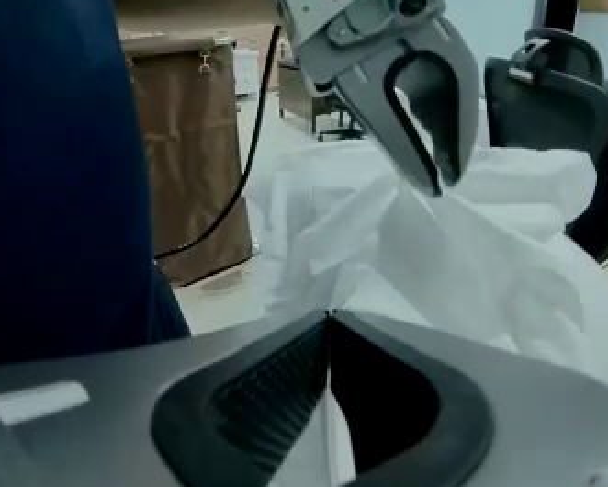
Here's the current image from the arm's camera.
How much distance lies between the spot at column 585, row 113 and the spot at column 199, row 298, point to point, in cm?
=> 148.9 cm
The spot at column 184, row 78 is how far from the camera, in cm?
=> 68.8 cm
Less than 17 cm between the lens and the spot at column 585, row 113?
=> no
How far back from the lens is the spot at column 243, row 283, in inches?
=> 52.8 in
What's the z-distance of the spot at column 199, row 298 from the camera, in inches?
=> 48.8 in
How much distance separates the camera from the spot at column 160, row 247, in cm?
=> 97.3 cm
